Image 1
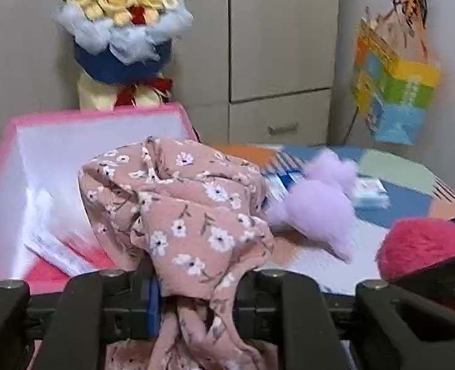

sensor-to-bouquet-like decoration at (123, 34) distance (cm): 79.2
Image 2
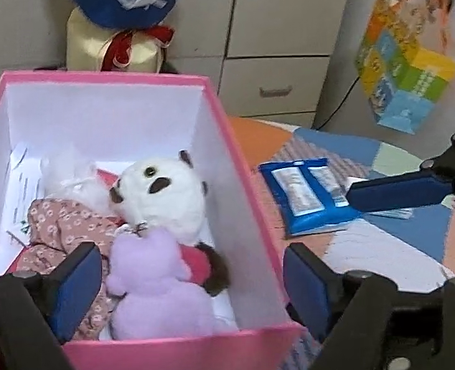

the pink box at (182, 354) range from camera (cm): 23.9
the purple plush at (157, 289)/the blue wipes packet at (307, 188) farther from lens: blue wipes packet
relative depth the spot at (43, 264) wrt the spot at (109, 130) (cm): -13.9
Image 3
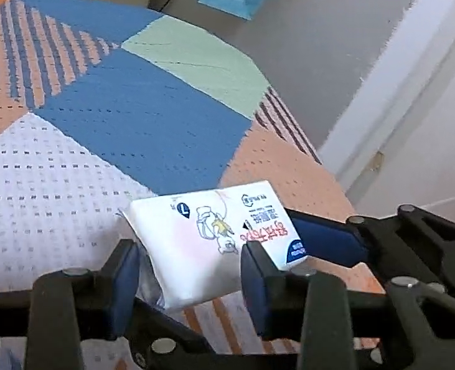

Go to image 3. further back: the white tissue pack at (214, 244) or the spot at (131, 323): white tissue pack at (214, 244)
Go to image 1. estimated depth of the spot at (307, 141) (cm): 146.1
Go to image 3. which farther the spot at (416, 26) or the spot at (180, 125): spot at (416, 26)
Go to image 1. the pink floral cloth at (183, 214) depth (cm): 12.3
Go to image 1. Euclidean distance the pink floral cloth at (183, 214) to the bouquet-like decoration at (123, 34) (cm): 74.5
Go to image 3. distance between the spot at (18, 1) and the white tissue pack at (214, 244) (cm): 32.2
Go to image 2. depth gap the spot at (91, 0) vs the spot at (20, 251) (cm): 33.3
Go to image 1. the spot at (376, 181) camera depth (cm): 58.9
